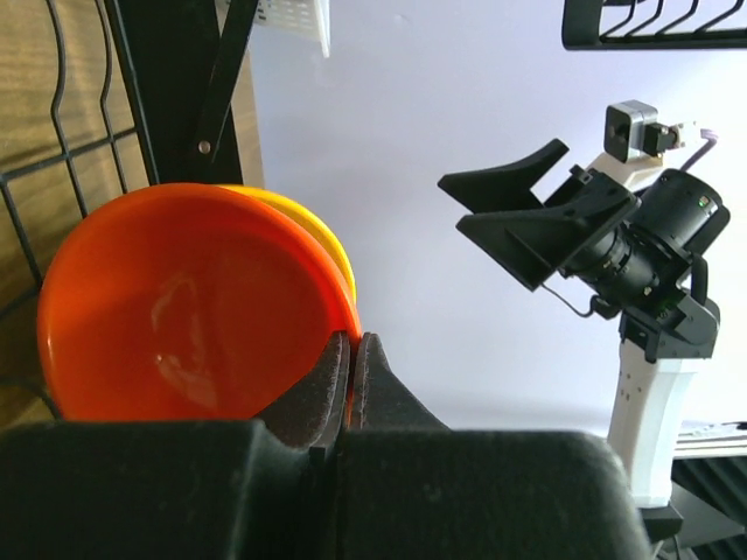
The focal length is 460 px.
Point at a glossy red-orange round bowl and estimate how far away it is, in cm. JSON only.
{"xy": [190, 302], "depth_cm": 18.1}
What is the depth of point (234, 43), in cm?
20.9
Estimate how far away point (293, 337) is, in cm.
18.1
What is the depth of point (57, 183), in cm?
19.6
